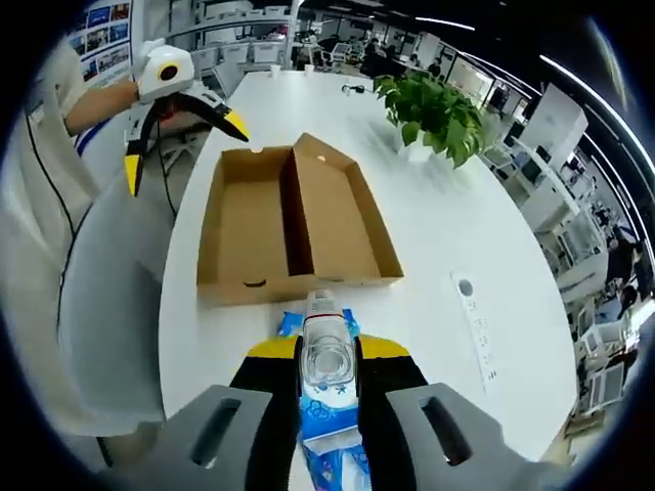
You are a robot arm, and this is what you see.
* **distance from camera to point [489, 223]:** 54.1 cm
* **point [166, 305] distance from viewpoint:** 27.8 cm
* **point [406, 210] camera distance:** 49.2 cm
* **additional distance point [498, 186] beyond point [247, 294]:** 44.1 cm
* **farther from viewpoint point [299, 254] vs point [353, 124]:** point [353, 124]
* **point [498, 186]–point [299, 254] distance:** 91.6 cm
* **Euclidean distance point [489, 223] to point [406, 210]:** 32.4 cm
